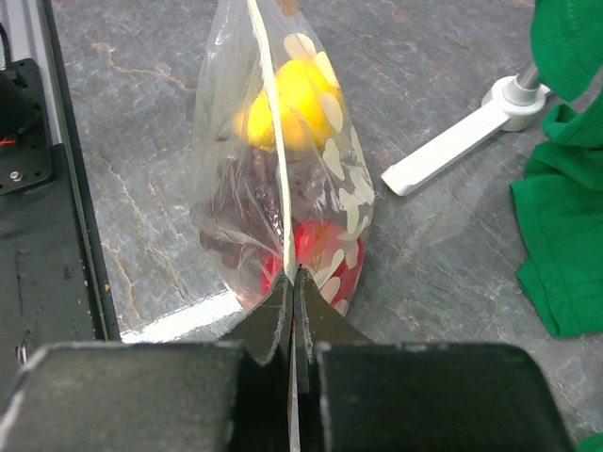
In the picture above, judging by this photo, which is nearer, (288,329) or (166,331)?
(288,329)

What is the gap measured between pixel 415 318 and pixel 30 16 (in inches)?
25.60

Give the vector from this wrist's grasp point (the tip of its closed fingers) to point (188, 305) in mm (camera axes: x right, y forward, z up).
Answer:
(-101, 194, -53)

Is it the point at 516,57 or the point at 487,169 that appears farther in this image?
the point at 516,57

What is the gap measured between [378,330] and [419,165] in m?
0.168

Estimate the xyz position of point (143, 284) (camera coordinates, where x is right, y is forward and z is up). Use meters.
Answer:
(-0.150, 0.353, -0.056)

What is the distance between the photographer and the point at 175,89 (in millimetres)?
454

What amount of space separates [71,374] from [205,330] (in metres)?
0.318

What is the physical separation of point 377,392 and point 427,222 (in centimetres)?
35.9

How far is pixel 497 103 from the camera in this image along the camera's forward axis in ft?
1.298

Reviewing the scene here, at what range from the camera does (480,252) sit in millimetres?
354

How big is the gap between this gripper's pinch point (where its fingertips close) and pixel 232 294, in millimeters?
211

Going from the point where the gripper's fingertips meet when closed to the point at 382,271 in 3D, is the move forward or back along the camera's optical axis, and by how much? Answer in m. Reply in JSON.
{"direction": "forward", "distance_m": 0.201}

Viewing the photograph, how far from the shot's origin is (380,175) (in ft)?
1.290

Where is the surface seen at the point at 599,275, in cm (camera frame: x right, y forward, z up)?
(26.1, 31.7, -4.2)

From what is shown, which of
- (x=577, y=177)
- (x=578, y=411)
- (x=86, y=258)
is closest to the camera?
(x=578, y=411)

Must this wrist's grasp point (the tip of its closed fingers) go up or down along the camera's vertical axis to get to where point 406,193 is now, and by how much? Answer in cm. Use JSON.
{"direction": "up", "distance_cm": 5.4}

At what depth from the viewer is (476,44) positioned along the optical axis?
0.468 meters

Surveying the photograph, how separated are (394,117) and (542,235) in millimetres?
197

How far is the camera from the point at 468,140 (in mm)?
383

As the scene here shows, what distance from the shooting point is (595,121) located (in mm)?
255

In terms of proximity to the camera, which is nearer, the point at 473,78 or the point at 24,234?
the point at 24,234

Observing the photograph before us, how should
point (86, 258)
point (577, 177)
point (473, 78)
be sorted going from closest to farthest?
point (577, 177), point (86, 258), point (473, 78)

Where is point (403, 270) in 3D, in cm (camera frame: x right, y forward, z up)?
(9.9, 35.0, -4.2)

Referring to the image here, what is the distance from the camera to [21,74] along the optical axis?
1.511ft

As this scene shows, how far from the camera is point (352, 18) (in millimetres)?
496

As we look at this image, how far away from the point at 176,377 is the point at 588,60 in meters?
0.221
